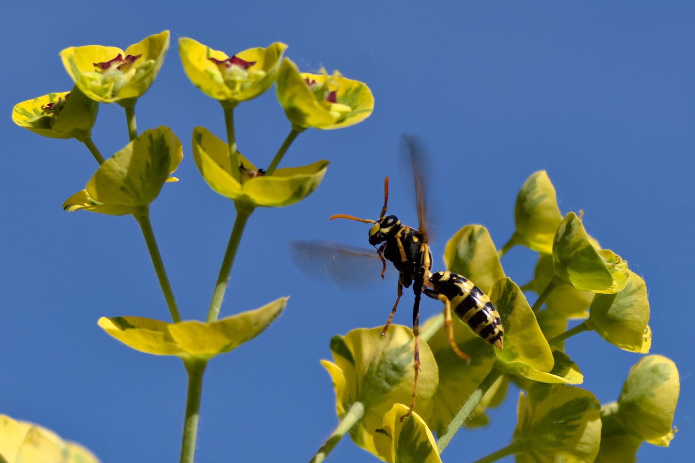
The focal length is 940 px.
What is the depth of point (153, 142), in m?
0.066
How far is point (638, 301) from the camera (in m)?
0.080
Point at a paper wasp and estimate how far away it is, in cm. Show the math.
Pixel: (413, 268)
Endpoints: (344, 214), (499, 347)
Apparent span = √((499 - 344)² + (347 - 214)²) = 204 px
Real span ≈ 1.9 cm
Distance = focal length · real span / apparent span = 940 · 1.9 / 204 = 8.8 cm
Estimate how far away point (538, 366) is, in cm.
7.5
